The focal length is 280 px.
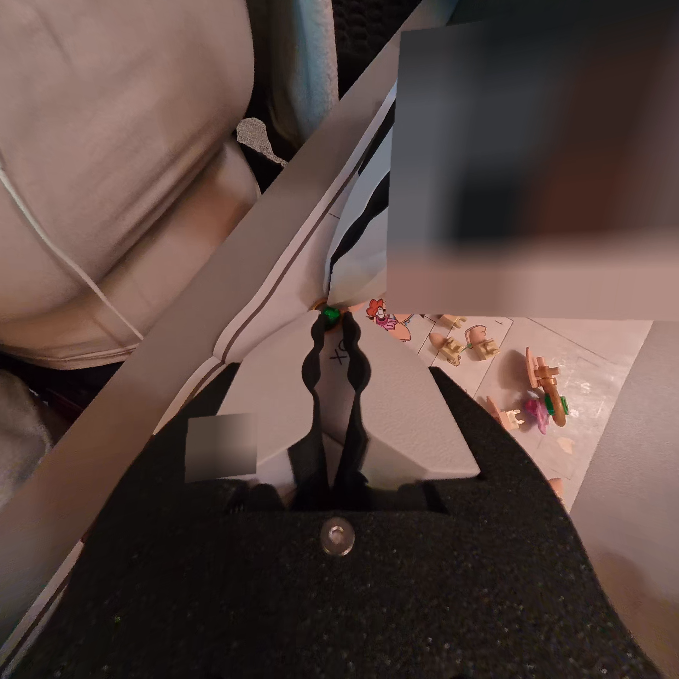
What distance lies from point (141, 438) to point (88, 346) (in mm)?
139

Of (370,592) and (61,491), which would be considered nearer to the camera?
(370,592)

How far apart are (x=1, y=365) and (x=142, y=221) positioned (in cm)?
19.4

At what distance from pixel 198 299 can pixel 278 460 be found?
0.393 feet

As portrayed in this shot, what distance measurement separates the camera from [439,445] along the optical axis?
69mm

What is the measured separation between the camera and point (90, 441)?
0.464 feet

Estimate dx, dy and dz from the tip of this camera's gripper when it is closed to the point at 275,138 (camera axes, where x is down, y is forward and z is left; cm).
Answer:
(-20.9, 16.7, 6.9)

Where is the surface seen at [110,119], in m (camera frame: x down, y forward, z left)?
(-0.099, 0.129, 0.103)

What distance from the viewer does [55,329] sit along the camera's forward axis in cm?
20.1

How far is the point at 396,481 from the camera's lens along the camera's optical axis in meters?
0.067

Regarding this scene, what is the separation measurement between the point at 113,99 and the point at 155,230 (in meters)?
0.088

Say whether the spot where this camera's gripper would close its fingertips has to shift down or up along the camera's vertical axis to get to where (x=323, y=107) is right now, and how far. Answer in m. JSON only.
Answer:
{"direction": "up", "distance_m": 0.170}

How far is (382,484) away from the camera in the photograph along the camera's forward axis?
0.234 ft

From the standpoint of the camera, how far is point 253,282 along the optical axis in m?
0.156

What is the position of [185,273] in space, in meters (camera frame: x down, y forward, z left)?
(-0.052, 0.223, 0.120)

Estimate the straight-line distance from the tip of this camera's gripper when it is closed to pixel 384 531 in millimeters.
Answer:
104

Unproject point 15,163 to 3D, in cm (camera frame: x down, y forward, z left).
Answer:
(-6.9, 11.2, 12.8)

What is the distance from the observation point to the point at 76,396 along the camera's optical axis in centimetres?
24.7

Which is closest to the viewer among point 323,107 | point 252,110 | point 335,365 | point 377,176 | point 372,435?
point 372,435

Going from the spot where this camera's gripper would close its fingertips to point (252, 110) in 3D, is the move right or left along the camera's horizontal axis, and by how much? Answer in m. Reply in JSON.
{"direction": "left", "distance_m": 0.093}

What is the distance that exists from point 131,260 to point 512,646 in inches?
10.04

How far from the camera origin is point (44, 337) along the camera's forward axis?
0.669ft

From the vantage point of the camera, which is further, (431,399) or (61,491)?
(61,491)

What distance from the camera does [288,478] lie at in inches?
2.74

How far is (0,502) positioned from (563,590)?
25.3 cm

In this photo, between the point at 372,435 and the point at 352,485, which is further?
the point at 352,485

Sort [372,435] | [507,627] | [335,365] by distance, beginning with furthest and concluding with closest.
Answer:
[335,365], [372,435], [507,627]
